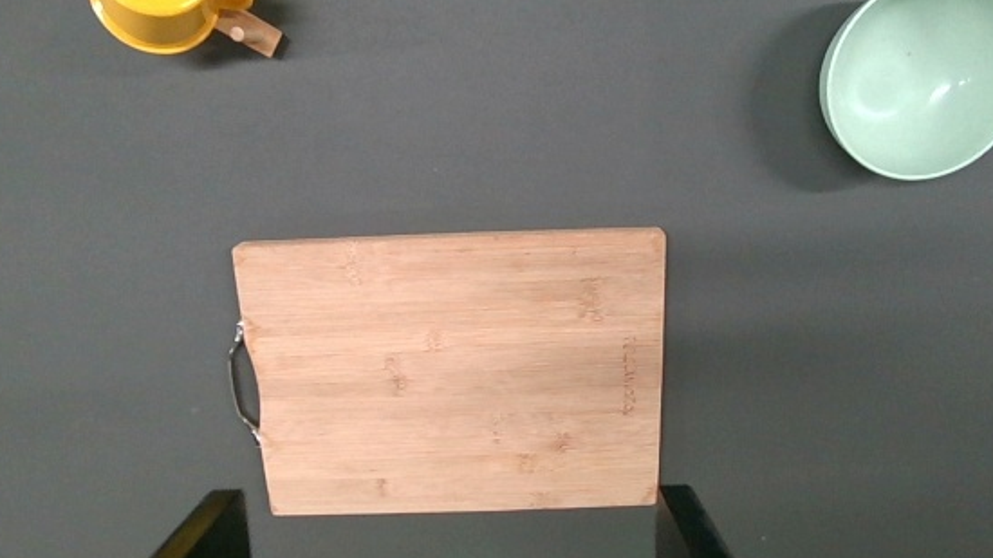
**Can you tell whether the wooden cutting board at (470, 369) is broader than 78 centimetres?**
No.

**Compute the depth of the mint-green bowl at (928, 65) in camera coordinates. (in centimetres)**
49.9 centimetres.

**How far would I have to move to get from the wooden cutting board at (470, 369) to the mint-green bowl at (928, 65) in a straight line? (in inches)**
16.0 inches.

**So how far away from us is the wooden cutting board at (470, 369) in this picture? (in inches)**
22.1 inches.

